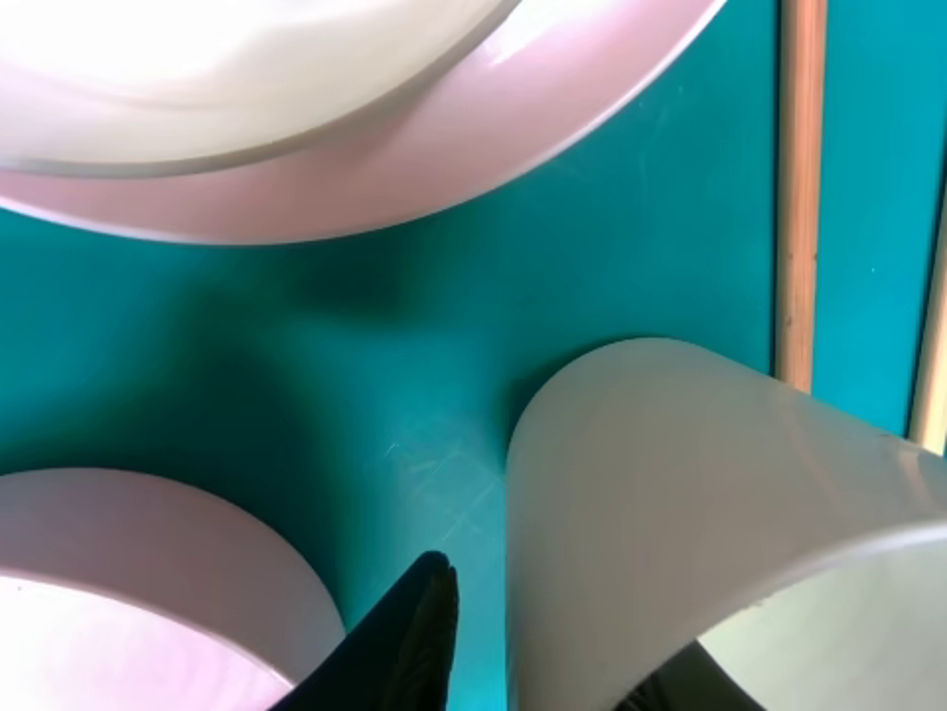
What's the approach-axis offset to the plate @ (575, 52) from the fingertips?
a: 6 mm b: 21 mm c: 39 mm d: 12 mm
c

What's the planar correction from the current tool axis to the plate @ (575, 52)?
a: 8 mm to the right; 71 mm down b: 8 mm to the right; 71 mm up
b

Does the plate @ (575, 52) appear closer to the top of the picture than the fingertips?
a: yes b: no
a

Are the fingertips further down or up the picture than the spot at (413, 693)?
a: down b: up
b

